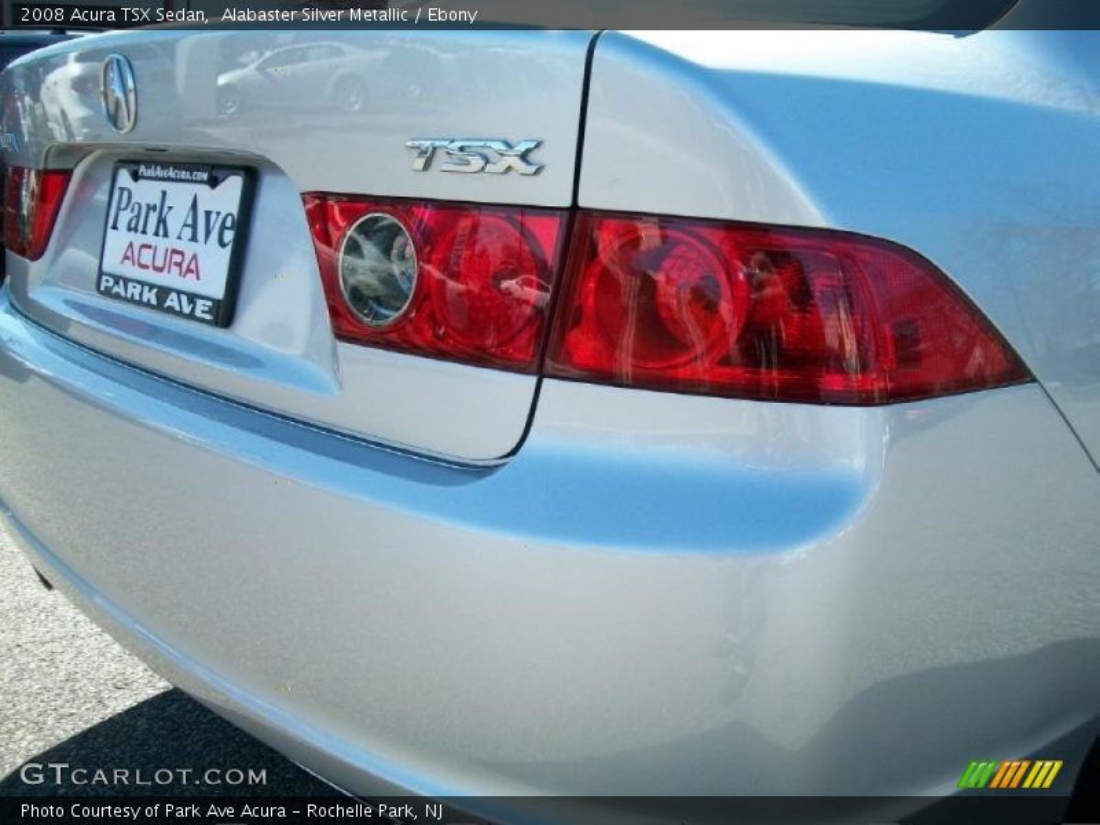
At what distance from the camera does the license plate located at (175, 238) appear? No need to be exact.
190 cm.

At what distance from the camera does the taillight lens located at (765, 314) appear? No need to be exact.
152 cm.

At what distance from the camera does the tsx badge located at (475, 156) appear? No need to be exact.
157 cm.

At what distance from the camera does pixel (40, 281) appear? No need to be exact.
217 cm.

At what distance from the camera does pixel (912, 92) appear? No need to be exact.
154 cm.

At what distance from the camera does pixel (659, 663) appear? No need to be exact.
150 cm.

